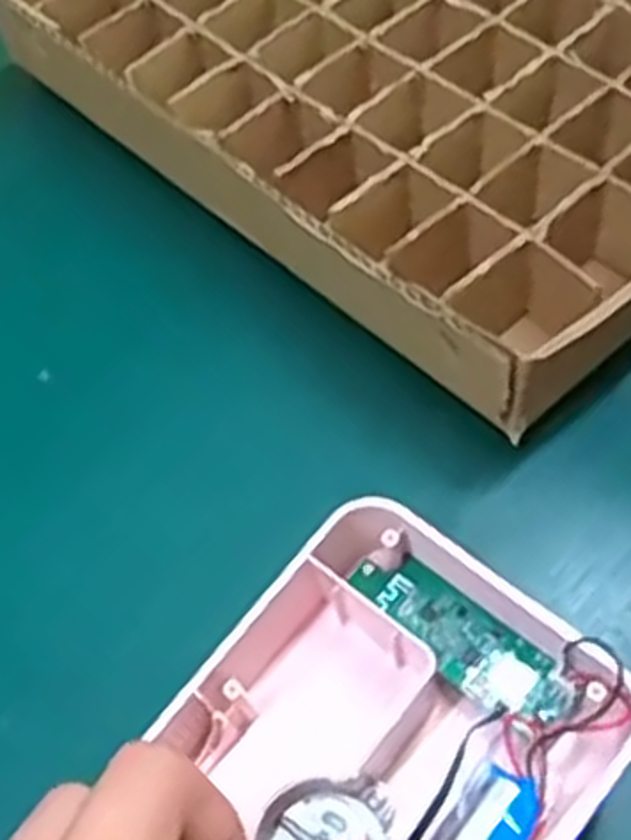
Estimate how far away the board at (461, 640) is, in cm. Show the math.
Edge pixels: (356, 567), (563, 715)
True span ≈ 7.2 cm
Apparent span = √((563 - 356)² + (715 - 567)²) = 254 px
Focal length ≈ 1160 px
Depth = focal length × true span / apparent span = 1160 × 7.2 / 254 = 32.9 cm
